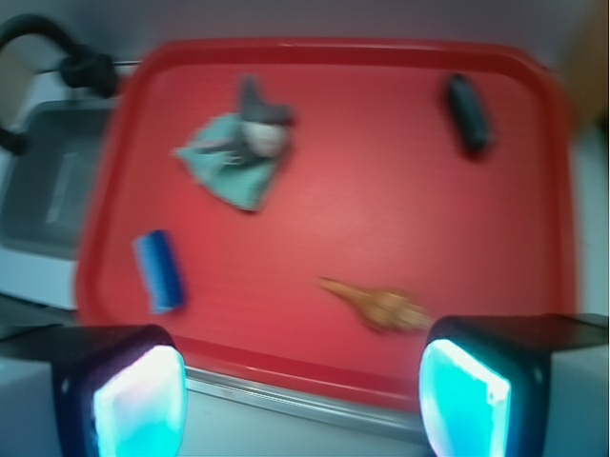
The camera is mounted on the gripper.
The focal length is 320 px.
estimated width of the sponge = 3 centimeters
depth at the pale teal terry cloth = 33 centimeters
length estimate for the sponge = 8 centimeters
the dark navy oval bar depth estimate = 29 centimeters
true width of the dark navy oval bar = 3 centimeters
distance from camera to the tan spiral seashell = 28 centimeters
